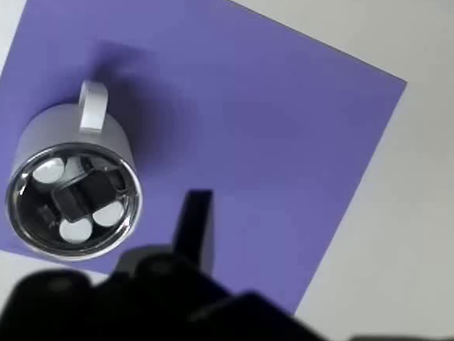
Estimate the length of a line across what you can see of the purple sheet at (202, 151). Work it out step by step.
True size ≈ 32.6 cm
Edges: (0, 79), (348, 203)
Apparent size = √((348 - 0)² + (203 - 79)²) = 369 px
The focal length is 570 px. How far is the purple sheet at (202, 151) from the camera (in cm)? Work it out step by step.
Distance = focal length · true size / apparent size = 570 · 32.6 / 369 = 50.4 cm
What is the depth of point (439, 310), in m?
0.65
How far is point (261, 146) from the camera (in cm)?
51.2
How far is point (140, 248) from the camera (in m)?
0.51
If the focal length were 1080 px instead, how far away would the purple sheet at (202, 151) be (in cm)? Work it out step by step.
Distance = focal length · true size / apparent size = 1080 · 32.6 / 369 = 95.4 cm
